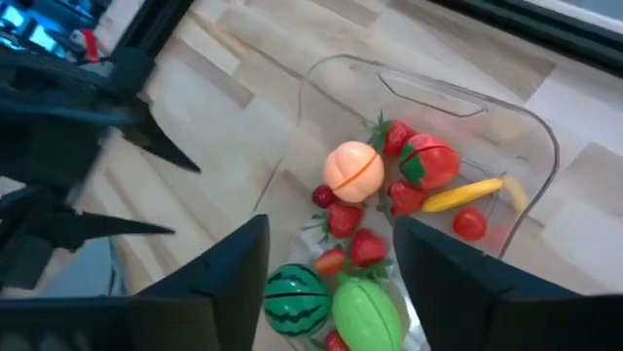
Query: If the robot shifts sideways to the camera's right, does it go away from or toward the small strawberry near [407, 195]?
A) toward B) away from
Result: A)
Query: With x growing to the right, is centre_x minus the small strawberry near [407, 195]'s x greater than zero?
A) no B) yes
Result: A)
Query: If the image is revealed gradually from the bottom up, which of the dark green melon near [297, 296] or the small strawberry near [407, 195] appears last?
A) the dark green melon B) the small strawberry
Result: B)
